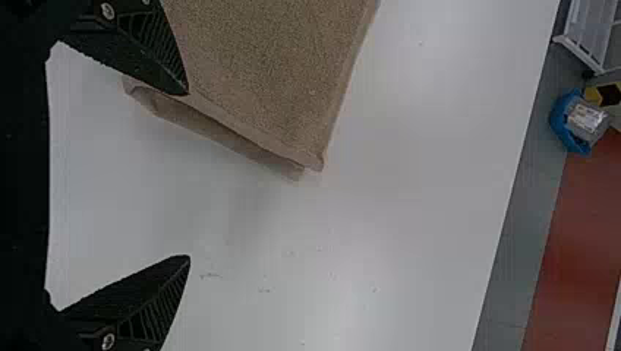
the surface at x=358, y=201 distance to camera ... 30.6 centimeters
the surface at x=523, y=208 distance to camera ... 168.9 centimeters
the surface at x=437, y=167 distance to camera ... 34.4 centimeters
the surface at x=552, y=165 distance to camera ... 178.5 centimeters
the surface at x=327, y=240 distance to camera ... 29.4 centimeters
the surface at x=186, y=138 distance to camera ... 24.4 centimeters
